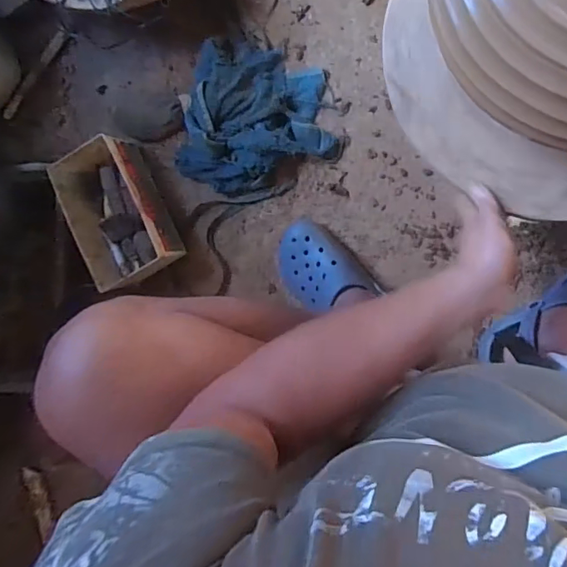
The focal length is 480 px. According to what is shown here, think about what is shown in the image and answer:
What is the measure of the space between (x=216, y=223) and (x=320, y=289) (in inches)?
9.18

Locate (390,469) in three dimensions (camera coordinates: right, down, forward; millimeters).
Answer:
(61, 96, 283)

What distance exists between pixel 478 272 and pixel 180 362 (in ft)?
0.913

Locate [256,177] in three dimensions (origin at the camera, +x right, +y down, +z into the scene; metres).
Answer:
(-0.042, -0.183, 0.807)

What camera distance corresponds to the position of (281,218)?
0.847m

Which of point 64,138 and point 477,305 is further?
point 64,138

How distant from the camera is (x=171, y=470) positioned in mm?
318

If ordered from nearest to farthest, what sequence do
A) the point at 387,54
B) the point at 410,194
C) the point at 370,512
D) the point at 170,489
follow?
1. the point at 370,512
2. the point at 170,489
3. the point at 387,54
4. the point at 410,194

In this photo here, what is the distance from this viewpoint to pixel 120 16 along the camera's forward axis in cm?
72.4

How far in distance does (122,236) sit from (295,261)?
311mm

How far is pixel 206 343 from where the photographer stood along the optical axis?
1.543 ft

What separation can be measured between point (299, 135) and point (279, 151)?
0.045m

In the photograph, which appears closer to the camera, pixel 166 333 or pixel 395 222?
pixel 166 333

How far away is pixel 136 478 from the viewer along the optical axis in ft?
1.050

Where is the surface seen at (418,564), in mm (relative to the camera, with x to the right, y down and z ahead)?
(59, 112, 224)

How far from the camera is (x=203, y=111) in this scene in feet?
2.628

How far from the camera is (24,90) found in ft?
3.138

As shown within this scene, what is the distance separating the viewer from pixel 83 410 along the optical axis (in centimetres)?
43.6

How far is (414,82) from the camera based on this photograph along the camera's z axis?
0.504 metres

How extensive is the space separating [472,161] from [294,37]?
47.6cm

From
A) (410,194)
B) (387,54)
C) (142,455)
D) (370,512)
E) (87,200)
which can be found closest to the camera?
(370,512)

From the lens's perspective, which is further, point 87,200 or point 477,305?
point 87,200

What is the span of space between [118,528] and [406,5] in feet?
1.690
